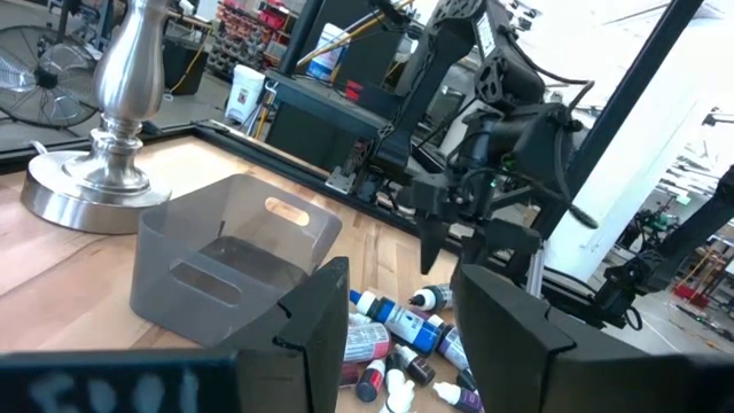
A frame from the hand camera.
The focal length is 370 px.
[request] Can you tell how far the bottle at pixel (404,322) is from the camera?
[reply] 0.395 meters.
